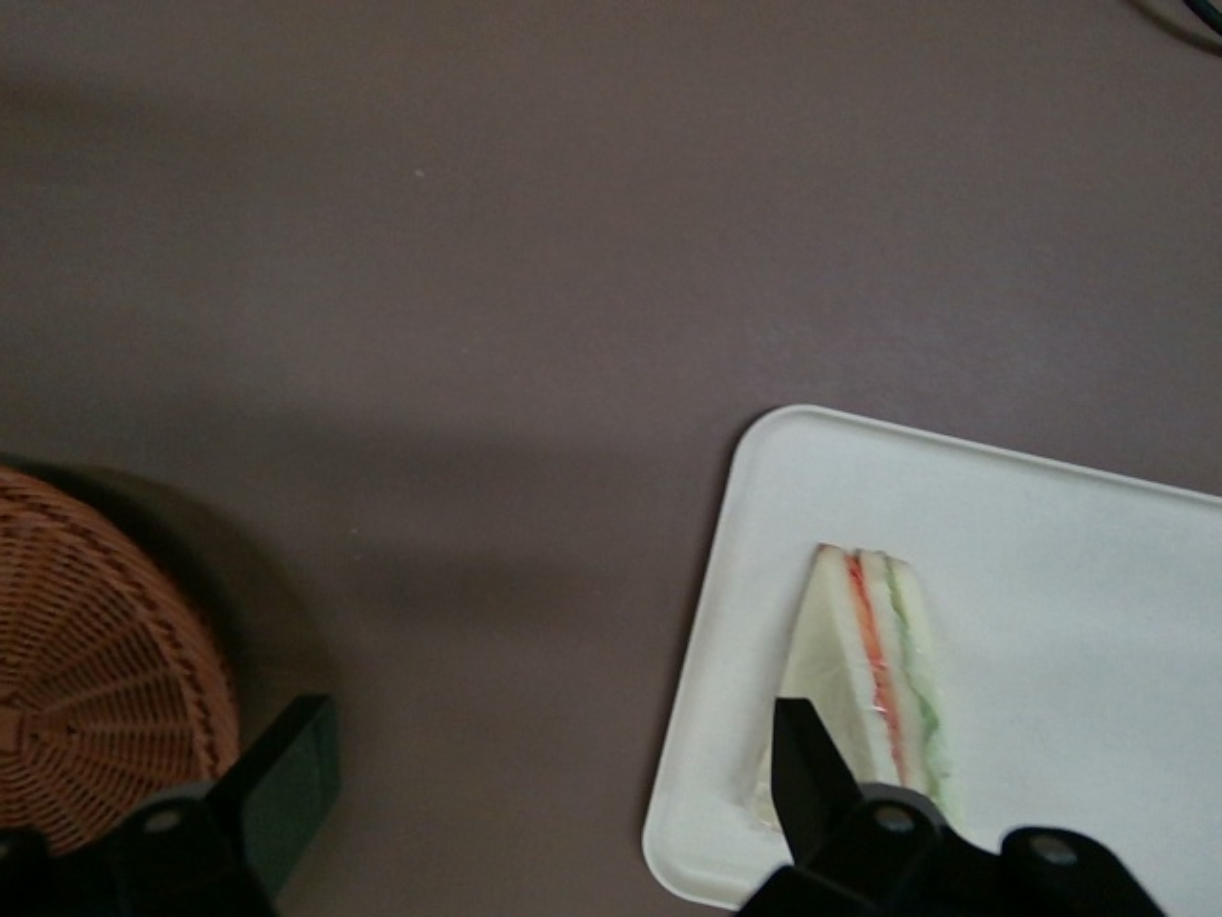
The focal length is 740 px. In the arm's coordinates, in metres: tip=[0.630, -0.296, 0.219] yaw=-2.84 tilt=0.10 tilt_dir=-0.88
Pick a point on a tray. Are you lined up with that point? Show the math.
Tray: at (1108, 575)
Going straight down, the gripper lands at: (606, 539)
Gap right in the picture ≈ 0.253 m
Gap up in the picture ≈ -0.019 m
Picture right, in the arm's axes = (cos(yaw), sin(yaw)) = (cos(-2.84), sin(-2.84)) = (-0.955, -0.297)
Picture up, in the arm's axes = (-sin(yaw), cos(yaw)) = (0.297, -0.955)
Move = gap right * picture right + gap up * picture up = 0.253 * (-0.955, -0.297) + (-0.019) * (0.297, -0.955) = (-0.247, -0.057) m
New position = tip + move = (0.630, -0.296) + (-0.247, -0.057) = (0.383, -0.353) m
Distance to move = sqrt((-0.247)^2 + (-0.057)^2) = 0.253 m
Lined up (within 0.02 m)? 0.253 >= 0.02, so no
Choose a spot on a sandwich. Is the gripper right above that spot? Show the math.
Sandwich: at (869, 660)
Going straight down, the gripper lands at: (606, 539)
Gap right in the picture ≈ 0.128 m
Gap up in the picture ≈ -0.057 m
Picture right, in the arm's axes = (cos(yaw), sin(yaw)) = (cos(-2.84), sin(-2.84)) = (-0.955, -0.297)
Picture up, in the arm's axes = (-sin(yaw), cos(yaw)) = (0.297, -0.955)
Move = gap right * picture right + gap up * picture up = 0.128 * (-0.955, -0.297) + (-0.057) * (0.297, -0.955) = (-0.139, 0.016) m
New position = tip + move = (0.630, -0.296) + (-0.139, 0.016) = (0.491, -0.280) m
Distance to move = sqrt((-0.139)^2 + 0.016^2) = 0.140 m
Lined up (within 0.02 m)? 0.140 >= 0.02, so no
